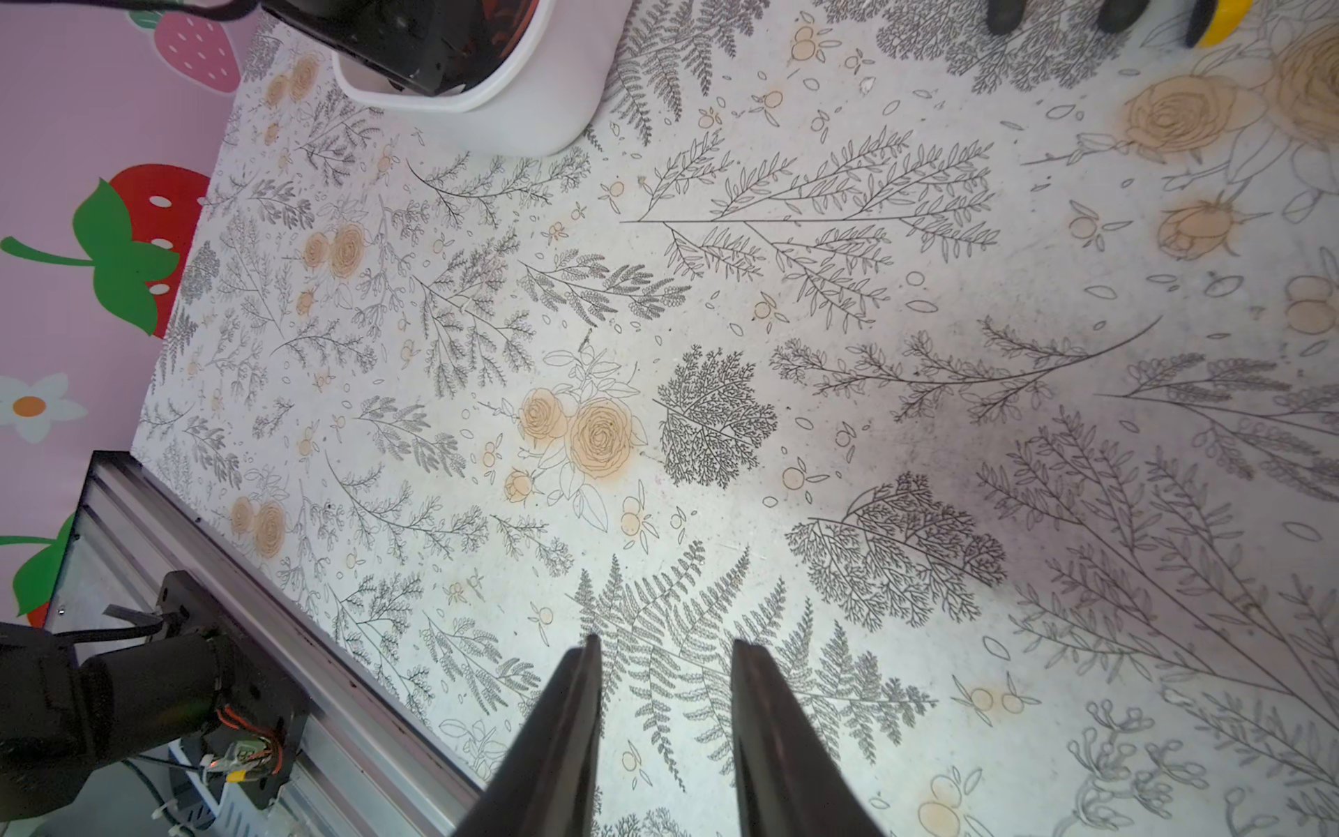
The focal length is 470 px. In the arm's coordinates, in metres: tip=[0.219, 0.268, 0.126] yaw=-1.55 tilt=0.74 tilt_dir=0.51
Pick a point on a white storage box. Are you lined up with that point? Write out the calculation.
White storage box: at (532, 106)
Going straight down, the gripper lands at: (770, 586)
Offset right in the image ~ -0.102 m
Offset up in the image ~ 0.212 m
Image right, in the arm's axes = (cos(yaw), sin(yaw)) = (cos(-1.55), sin(-1.55)) = (0.021, -1.000)
Image up, in the arm's axes = (-sin(yaw), cos(yaw)) = (1.000, 0.021)
Move = offset right * image right + offset up * image up = -0.102 * (0.021, -1.000) + 0.212 * (1.000, 0.021) = (0.210, 0.106) m
New position = tip + move = (0.219, 0.268) + (0.210, 0.106) = (0.429, 0.374) m
Distance to move = sqrt(0.210**2 + 0.106**2) = 0.235 m
Lined up (within 0.02 m)? 0.235 >= 0.02, so no
